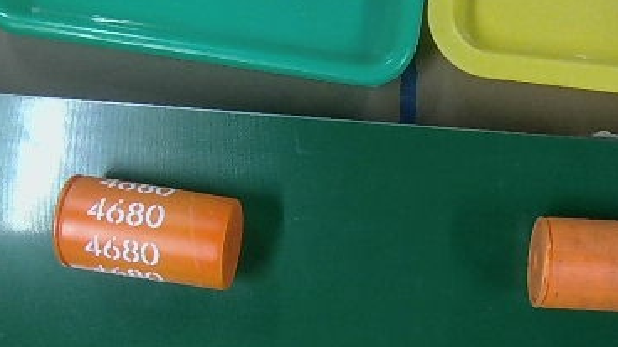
How much does the orange cylinder at pixel (131, 228) measure along its longest side in inches? Answer in a sentence. -> Taking its longest dimension, the orange cylinder at pixel (131, 228) measures about 4 inches.
Can you estimate how wide the orange cylinder at pixel (131, 228) actually is in inches? Answer in a sentence. -> The estimated width of the orange cylinder at pixel (131, 228) is 2 inches.
Could you estimate how far the orange cylinder at pixel (131, 228) is from the camera in inches? Answer in a sentence. -> The camera depth at the orange cylinder at pixel (131, 228) is 15 inches.
